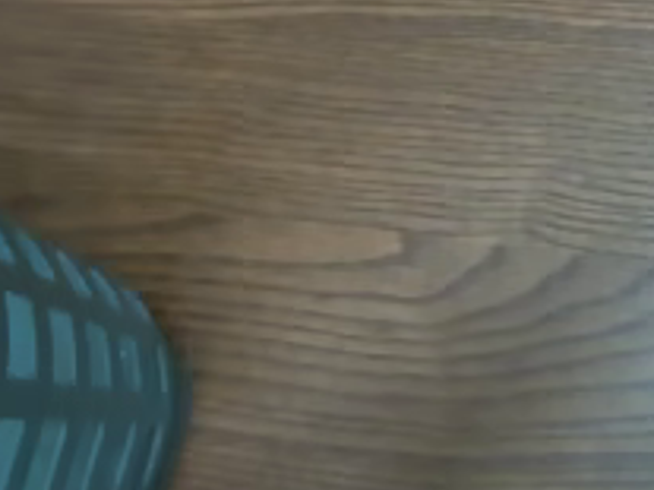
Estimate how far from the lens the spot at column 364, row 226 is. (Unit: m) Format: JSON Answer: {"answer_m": 0.408}
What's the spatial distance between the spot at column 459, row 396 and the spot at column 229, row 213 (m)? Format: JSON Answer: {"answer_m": 0.119}
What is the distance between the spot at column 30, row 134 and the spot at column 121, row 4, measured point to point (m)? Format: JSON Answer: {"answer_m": 0.066}
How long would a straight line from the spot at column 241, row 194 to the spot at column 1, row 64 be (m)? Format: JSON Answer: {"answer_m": 0.126}
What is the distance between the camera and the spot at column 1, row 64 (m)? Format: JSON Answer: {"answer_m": 0.474}
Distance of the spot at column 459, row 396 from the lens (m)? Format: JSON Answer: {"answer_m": 0.382}
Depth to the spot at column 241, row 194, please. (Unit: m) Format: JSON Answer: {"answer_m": 0.427}
